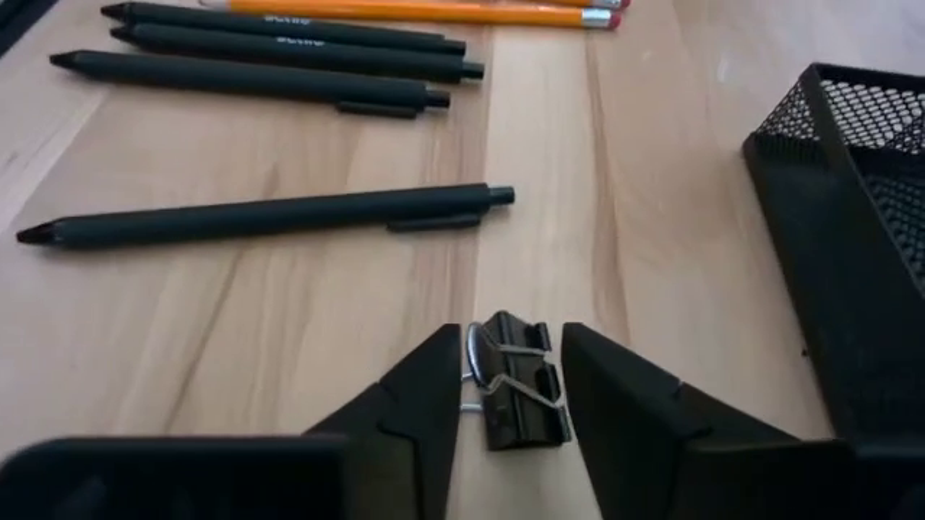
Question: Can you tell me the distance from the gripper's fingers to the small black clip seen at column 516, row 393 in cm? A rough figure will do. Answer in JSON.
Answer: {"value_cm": 2}

